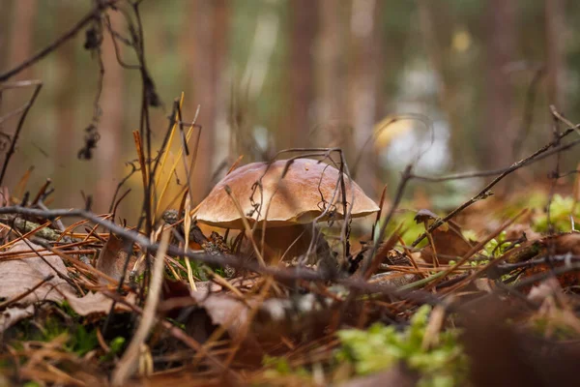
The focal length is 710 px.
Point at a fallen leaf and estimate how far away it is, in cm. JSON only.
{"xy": [447, 245], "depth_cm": 45.4}
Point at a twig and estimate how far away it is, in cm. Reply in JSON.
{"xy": [498, 179], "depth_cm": 38.2}
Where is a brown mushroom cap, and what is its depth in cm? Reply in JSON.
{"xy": [281, 195], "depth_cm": 41.0}
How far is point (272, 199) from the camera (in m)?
0.411
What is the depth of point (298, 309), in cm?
30.2
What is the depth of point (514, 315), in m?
0.316
